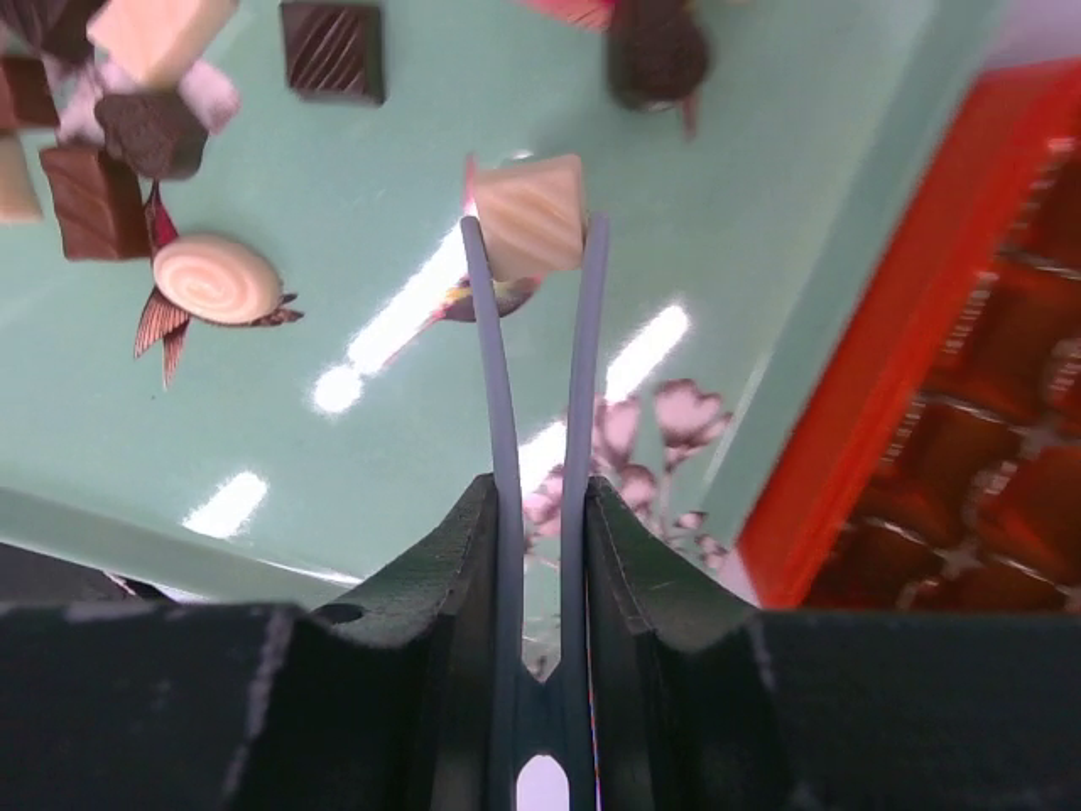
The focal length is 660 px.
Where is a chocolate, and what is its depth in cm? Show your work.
Position in the image: (331, 38)
Edges: (285, 55), (381, 49)
Size in pixels = sqrt((381 - 285)^2 + (55 - 49)^2) = 96 px
Physical size: about 2.6 cm
Depth = focal length * physical size / size in pixels = 660 * 2.6 / 96 = 17.9 cm
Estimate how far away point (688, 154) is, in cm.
20.1
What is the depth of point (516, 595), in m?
0.13
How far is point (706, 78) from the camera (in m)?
0.19
